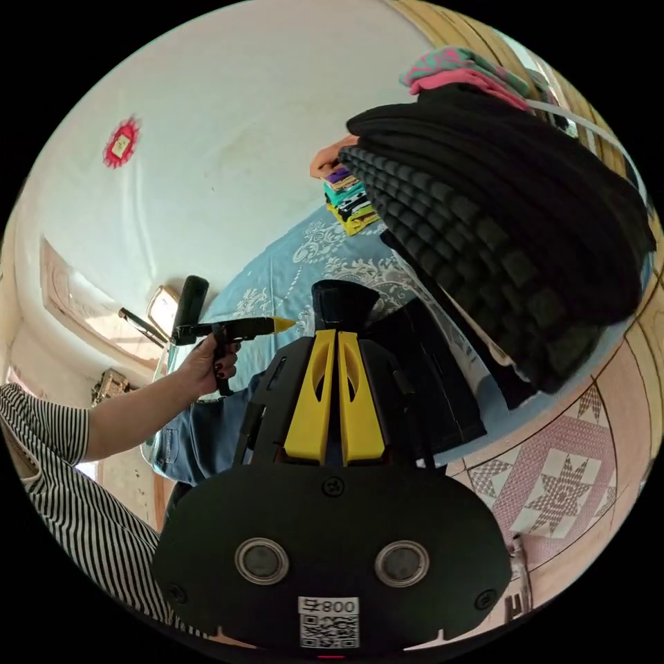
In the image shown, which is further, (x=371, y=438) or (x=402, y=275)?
(x=402, y=275)

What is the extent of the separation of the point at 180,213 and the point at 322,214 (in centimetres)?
72.1

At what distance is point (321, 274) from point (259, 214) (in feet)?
1.96

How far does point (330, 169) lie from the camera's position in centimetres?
38.5

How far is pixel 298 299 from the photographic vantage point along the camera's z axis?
50.6cm

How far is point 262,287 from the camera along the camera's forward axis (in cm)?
69.6

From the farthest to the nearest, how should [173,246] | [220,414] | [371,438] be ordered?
[173,246] > [220,414] > [371,438]

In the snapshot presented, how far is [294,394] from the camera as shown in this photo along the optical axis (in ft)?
0.25

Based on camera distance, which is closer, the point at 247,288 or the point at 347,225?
the point at 347,225

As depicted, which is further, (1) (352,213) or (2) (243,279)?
(2) (243,279)

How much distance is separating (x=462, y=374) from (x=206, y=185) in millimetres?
1126

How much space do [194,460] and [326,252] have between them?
0.76m

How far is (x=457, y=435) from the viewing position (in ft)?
0.59

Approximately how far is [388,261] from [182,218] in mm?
1025

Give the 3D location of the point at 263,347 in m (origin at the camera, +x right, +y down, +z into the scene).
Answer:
(-0.186, 0.026, 0.496)

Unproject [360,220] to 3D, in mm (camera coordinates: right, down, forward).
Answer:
(78, -338, 498)

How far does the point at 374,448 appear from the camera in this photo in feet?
0.20

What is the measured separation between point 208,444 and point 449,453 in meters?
0.56

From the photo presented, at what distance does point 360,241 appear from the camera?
48.2 cm

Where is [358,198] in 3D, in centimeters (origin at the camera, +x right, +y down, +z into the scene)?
(6.9, -38.6, 45.4)

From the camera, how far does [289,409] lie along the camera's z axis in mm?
71

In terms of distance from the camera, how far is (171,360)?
3.637 ft

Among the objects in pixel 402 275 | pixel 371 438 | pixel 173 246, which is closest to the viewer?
pixel 371 438
